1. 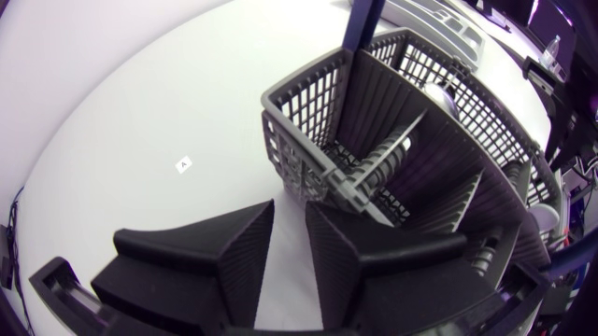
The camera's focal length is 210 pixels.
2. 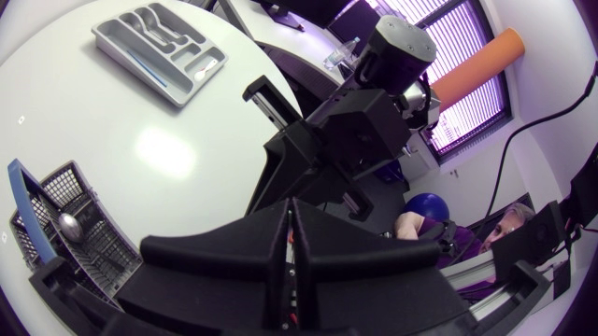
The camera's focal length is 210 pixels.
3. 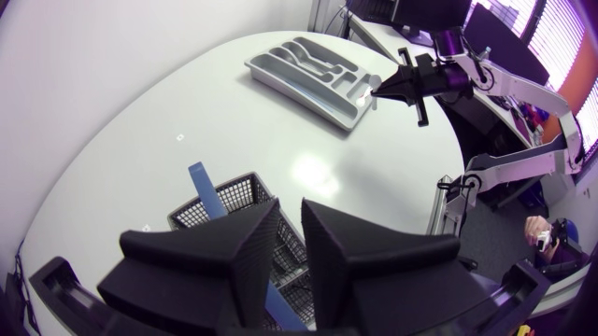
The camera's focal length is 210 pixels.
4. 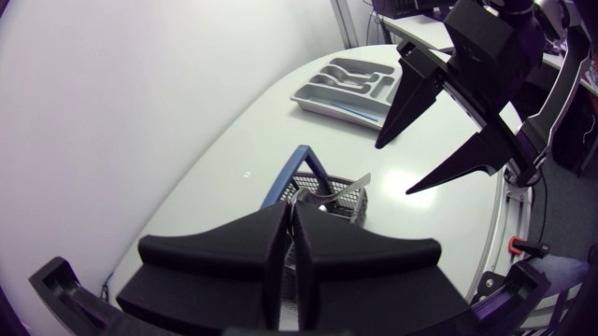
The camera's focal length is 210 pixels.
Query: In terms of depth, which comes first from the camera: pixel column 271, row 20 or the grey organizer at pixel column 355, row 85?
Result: the grey organizer at pixel column 355, row 85
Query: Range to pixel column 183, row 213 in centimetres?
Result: 59.7 cm
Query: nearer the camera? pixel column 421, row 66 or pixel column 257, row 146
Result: pixel column 421, row 66
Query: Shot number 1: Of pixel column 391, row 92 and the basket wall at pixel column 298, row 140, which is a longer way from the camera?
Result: pixel column 391, row 92
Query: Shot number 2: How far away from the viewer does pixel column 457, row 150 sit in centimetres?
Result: 269.8 cm
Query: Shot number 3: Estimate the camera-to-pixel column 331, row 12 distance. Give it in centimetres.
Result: 117.7 cm
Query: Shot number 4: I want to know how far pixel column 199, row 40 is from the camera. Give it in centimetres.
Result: 62.2 cm
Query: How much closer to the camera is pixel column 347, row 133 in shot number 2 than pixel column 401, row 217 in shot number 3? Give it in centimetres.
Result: 25.8 cm
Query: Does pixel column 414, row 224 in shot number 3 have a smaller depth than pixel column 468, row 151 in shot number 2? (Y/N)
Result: Y
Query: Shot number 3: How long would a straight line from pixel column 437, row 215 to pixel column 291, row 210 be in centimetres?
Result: 34.0 cm
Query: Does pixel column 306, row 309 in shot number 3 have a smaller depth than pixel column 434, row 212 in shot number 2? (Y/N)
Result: Y
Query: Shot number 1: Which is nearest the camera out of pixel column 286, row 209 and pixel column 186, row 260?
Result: pixel column 186, row 260
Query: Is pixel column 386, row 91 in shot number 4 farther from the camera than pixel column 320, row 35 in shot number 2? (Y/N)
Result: N
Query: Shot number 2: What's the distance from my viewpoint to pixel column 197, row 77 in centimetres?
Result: 51.6 cm
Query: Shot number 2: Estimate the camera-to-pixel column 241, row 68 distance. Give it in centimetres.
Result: 67.7 cm
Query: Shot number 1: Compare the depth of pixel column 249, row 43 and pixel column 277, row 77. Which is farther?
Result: pixel column 249, row 43
